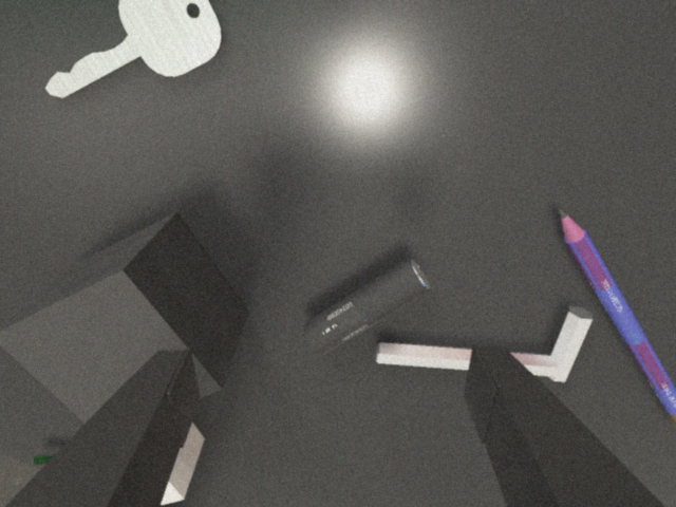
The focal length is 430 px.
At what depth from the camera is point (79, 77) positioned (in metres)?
0.13

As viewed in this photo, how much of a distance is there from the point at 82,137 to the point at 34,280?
6.5 cm

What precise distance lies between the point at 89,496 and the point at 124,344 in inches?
2.51

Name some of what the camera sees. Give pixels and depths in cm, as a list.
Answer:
- pen [619, 312]: 16.3 cm
- hex key [461, 355]: 17.4 cm
- block [129, 317]: 12.2 cm

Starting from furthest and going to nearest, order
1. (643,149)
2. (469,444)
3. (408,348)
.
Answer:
(469,444) → (408,348) → (643,149)

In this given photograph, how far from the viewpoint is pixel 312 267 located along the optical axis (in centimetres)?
16.4

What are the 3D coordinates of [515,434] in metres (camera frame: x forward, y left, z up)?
(0.083, -0.035, -0.035)

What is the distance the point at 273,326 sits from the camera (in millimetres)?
177

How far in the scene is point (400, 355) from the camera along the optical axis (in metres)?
0.17

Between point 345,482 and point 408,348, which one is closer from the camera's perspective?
point 408,348

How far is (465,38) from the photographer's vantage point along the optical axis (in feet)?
0.42

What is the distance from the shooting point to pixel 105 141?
0.468ft

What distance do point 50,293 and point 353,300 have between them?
0.10m

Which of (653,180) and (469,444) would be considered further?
(469,444)

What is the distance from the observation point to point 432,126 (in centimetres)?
13.9

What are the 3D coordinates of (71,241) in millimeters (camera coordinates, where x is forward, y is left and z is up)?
(160, 100, 5)

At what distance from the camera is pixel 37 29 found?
0.13 meters

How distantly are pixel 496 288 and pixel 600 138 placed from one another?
0.206 ft
